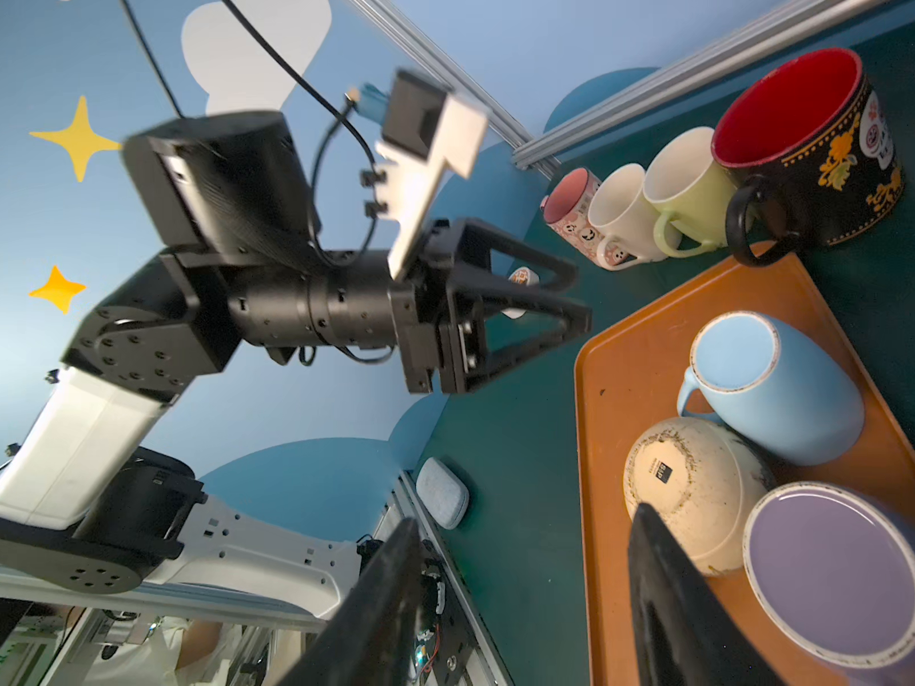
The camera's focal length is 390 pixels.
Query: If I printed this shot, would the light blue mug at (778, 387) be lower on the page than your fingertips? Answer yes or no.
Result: No
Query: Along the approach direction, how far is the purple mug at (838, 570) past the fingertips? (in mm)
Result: 51 mm
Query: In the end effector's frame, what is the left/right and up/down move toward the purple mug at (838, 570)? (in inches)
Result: Right 6.4 in / down 4.0 in
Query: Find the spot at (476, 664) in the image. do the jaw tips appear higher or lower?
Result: Higher
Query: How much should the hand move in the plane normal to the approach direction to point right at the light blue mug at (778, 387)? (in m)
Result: Right 0.168 m / down 0.056 m
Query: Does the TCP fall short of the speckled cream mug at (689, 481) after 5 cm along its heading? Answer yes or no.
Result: Yes
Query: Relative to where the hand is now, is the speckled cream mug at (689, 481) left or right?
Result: Right
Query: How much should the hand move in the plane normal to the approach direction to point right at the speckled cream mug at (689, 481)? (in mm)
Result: Right 124 mm / down 122 mm
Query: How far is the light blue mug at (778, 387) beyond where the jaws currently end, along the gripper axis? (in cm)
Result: 12.7 cm
